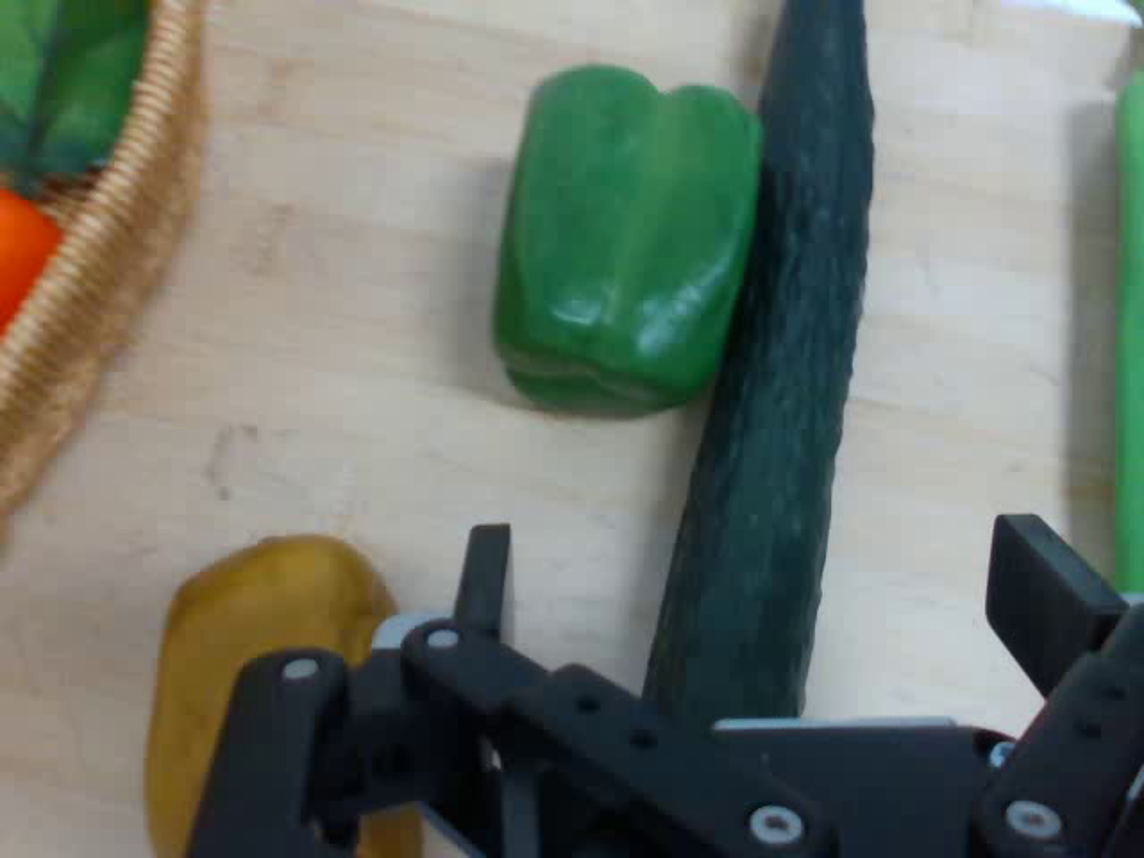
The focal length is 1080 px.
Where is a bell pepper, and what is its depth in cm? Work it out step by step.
Position in the image: (617, 235)
Edges: (594, 413), (654, 86)
Span in pixels = sqrt((654 - 594)^2 + (413 - 86)^2) = 332 px
Actual span: about 8.4 cm
Distance = focal length * actual span / span in pixels = 1080 * 8.4 / 332 = 27.3 cm
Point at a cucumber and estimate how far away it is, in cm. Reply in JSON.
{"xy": [773, 412], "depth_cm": 26.1}
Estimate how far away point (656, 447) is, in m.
0.292
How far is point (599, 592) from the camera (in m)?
0.277
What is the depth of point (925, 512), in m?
0.289
